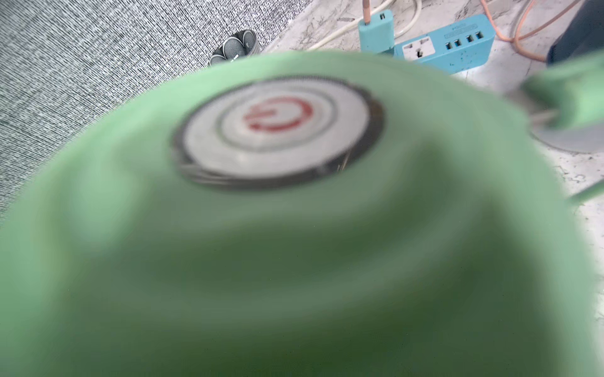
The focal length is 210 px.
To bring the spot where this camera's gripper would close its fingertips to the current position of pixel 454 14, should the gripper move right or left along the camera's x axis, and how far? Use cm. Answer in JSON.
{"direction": "right", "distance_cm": 20.7}

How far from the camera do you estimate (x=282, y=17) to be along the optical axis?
0.468 meters

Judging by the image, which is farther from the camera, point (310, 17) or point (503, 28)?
point (310, 17)

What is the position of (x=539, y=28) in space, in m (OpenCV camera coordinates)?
(0.261, -0.175, 0.239)

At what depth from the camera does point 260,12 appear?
0.460m

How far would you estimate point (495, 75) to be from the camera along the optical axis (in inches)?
9.54

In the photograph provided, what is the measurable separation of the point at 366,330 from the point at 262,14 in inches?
22.92

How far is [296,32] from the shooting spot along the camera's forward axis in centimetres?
41.8

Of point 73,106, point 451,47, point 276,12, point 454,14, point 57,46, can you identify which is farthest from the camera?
point 276,12

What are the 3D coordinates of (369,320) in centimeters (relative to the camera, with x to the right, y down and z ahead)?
(2.0, 3.9, 6.9)

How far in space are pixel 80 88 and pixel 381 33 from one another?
1.685ft

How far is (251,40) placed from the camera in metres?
0.399

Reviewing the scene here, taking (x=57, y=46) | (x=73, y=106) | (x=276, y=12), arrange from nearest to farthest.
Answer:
(x=57, y=46) < (x=73, y=106) < (x=276, y=12)

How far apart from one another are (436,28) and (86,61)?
22.37 inches

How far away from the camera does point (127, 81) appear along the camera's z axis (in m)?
0.410

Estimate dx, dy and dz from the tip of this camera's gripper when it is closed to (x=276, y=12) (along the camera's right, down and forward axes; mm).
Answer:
(-72, -432, 381)

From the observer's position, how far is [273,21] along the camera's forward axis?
0.479 m

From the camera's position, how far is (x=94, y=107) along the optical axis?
40.4 cm

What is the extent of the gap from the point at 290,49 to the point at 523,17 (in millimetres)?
332

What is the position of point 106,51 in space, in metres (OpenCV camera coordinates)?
(-0.355, -0.231, 0.371)

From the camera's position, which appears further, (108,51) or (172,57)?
(172,57)

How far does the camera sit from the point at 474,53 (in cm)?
24.3

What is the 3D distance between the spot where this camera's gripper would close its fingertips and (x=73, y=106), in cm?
55.7

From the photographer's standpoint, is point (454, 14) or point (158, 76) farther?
point (158, 76)

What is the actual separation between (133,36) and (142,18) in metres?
0.035

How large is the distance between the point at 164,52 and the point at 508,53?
554mm
